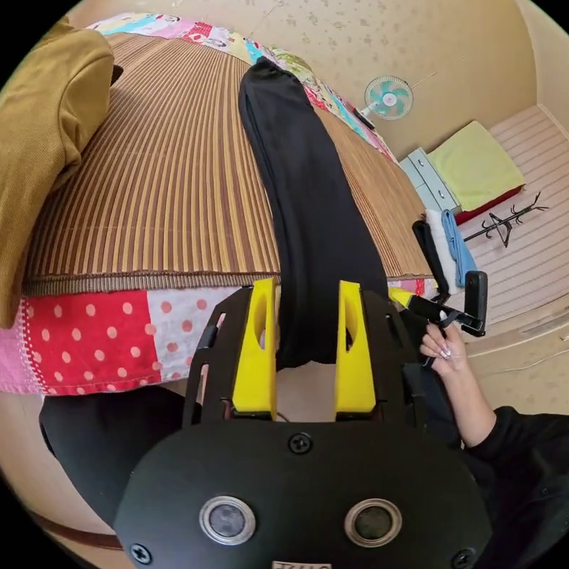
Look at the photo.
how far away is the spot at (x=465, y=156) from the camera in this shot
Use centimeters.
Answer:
152.6 centimeters
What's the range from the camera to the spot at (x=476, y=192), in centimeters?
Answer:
152.2 centimeters
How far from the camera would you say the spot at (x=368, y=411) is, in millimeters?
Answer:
57 millimeters
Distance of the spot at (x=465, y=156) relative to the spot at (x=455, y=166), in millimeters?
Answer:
197 millimeters
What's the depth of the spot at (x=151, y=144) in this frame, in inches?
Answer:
8.4 inches
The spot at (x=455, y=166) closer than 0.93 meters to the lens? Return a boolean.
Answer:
false
